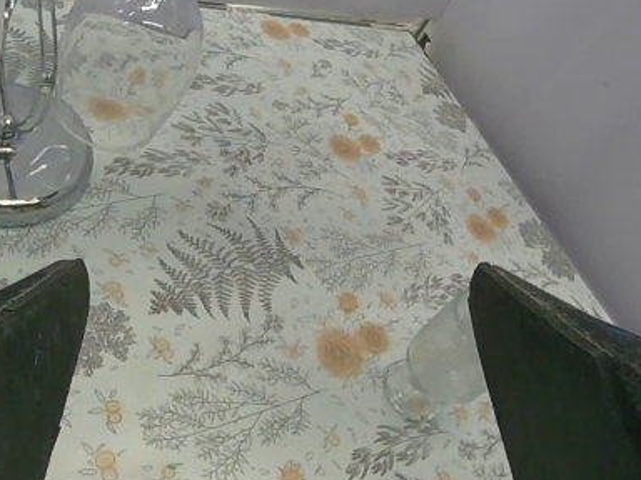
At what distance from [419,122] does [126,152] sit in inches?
15.79

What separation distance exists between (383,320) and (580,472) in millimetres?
510

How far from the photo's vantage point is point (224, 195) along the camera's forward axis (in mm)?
611

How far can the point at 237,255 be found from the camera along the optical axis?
57.5cm

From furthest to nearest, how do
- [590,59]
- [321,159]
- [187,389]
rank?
[590,59]
[321,159]
[187,389]

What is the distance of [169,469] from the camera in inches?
17.36

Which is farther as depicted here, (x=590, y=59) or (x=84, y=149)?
(x=590, y=59)

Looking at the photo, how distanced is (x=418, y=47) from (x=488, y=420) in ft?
1.89

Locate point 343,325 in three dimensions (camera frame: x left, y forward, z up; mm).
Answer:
(-19, 582, -74)

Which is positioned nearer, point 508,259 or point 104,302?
point 104,302

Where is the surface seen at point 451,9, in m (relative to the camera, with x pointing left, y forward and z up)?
(-0.202, 1.000, 0.357)

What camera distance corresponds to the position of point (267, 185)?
2.117 ft

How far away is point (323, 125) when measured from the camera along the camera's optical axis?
0.74 m

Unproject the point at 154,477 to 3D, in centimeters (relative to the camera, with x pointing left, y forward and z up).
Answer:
(11.0, 43.4, -15.6)

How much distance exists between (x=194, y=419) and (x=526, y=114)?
63.1 centimetres

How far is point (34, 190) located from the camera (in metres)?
0.50

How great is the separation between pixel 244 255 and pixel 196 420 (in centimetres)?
16.0

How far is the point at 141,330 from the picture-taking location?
1.610 feet

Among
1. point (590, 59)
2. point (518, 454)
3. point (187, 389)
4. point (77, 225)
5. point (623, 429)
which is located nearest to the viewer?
point (623, 429)

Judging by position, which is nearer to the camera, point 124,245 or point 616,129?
point 124,245

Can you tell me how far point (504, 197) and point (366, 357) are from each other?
0.35m

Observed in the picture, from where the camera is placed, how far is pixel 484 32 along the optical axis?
0.94 meters

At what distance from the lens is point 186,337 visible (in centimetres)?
50.4
